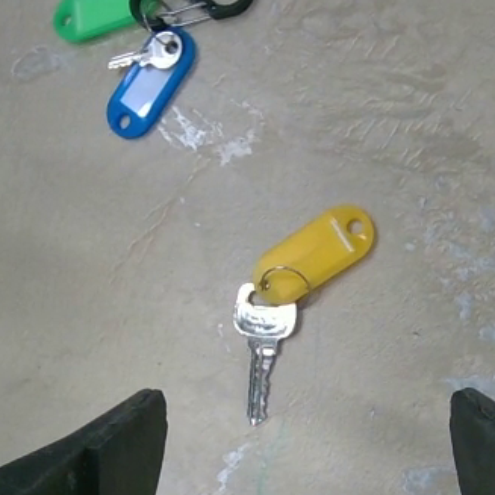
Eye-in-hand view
Suppose the yellow-tagged key @ 336,239 is dragged straight away from the blue-tagged key @ 158,65. Which way does it move in the camera's view, right or left?
Answer:
Right.
Sorting detections by x descending, would the yellow-tagged key @ 336,239 come after or before an object sitting exactly at the image centre?
Answer:
Before.
Which way, right or left, should the robot turn its wrist to bring the blue-tagged key @ 158,65 to the middle of the picture?
Answer:
Left.
If you push the green-tagged key @ 94,11 sideways from its right side, as seen from the camera, does it move toward the gripper or away from the gripper?
Answer:
Away from the gripper.
Suppose the image were accidentally flipped top-to-bottom. On which side of centre would the green-tagged key @ 94,11 then be, left or right?
Answer:
Left.
